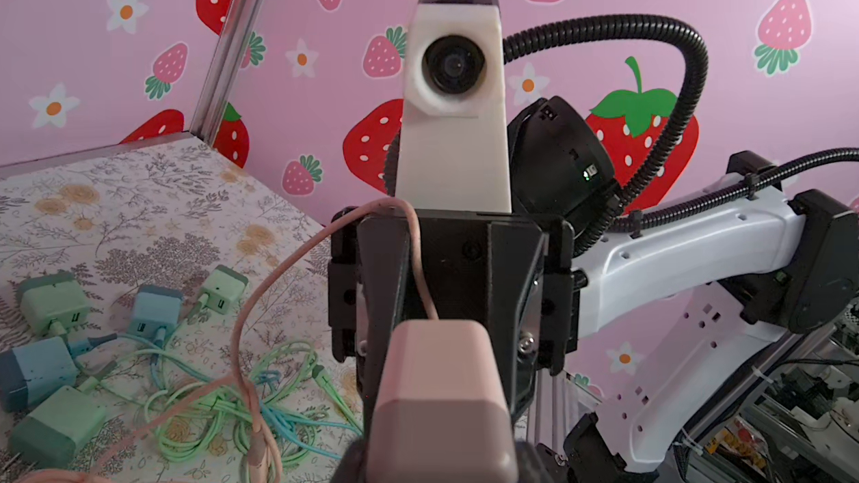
Could you tell me the side and height adjustment to line the gripper up with the plug at pixel (445, 412)?
Answer: 0.1 cm to the right / 1.5 cm up
